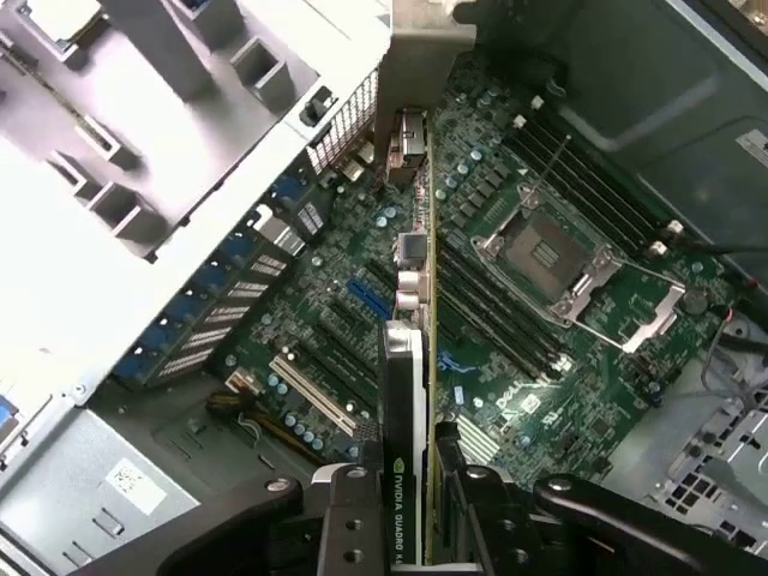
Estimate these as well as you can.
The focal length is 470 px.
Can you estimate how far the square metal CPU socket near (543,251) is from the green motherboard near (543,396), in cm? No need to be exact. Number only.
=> 11
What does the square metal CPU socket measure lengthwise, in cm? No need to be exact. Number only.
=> 7
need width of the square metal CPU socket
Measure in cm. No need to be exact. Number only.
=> 5
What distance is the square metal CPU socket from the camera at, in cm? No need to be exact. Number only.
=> 37
